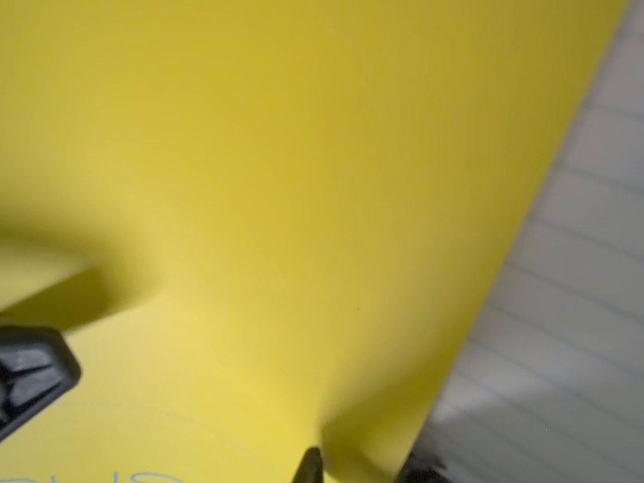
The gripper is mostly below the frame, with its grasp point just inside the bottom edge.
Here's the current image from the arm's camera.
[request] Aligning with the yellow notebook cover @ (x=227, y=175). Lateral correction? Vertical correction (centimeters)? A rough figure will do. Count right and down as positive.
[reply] -2, -7
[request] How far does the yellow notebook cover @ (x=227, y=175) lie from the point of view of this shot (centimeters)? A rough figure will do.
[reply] 7
